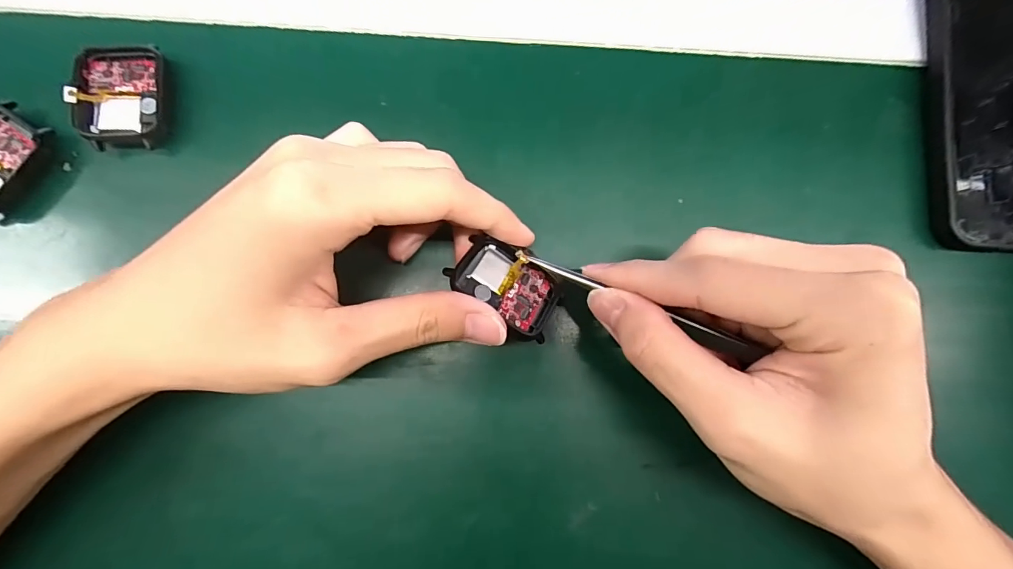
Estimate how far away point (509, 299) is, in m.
0.17
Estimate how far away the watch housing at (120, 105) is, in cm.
19.3
